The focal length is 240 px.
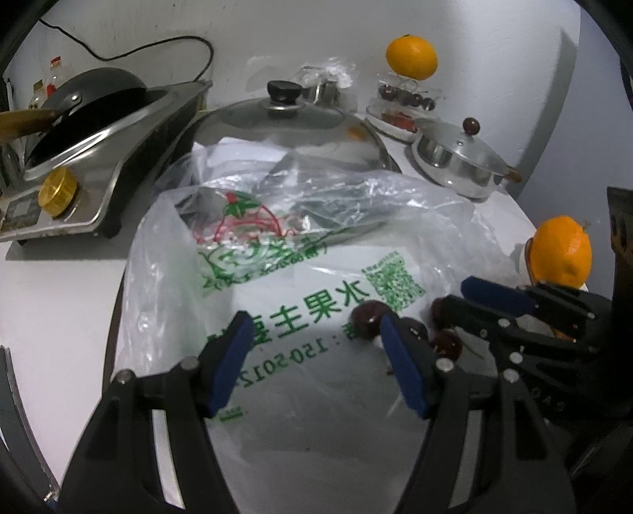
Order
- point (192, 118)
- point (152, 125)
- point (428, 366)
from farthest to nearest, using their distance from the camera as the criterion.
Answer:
point (192, 118), point (152, 125), point (428, 366)

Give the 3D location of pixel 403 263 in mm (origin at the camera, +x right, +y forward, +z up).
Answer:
(78, 206, -7)

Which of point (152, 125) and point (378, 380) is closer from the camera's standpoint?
point (378, 380)

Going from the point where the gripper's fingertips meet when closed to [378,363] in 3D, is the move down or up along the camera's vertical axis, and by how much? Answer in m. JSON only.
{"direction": "down", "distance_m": 0.038}

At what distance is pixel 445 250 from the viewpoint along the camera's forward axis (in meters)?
0.178

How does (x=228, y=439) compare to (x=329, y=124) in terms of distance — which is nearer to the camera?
(x=228, y=439)

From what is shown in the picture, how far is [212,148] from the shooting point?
0.477ft

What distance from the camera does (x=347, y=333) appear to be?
0.526ft

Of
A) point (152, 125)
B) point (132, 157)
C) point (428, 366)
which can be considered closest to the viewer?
point (428, 366)

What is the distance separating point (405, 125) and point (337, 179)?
31.7cm

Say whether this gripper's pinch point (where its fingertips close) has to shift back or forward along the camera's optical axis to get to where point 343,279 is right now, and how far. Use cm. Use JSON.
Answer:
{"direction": "forward", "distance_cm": 5.9}

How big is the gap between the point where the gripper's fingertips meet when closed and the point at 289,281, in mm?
58

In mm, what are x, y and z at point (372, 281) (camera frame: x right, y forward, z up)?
(46, 191, -21)

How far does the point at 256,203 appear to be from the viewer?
0.163 metres

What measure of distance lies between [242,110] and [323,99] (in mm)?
199

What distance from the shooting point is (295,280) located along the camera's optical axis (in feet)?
0.602

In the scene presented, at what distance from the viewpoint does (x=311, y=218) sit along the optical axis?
18.1 cm

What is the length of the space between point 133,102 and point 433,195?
456 millimetres

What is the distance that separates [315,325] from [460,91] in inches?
26.08

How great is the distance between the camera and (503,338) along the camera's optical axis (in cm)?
8.9

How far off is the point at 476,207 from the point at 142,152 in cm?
42.6

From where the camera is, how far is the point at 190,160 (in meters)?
0.134

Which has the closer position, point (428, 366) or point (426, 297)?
point (428, 366)

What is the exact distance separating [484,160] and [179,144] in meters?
0.395

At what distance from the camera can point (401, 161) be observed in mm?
343

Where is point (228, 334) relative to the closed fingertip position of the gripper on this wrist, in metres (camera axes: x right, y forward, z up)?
(-0.037, -0.036, 0.002)

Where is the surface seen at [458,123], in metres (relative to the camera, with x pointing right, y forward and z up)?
(0.393, 0.510, 0.362)
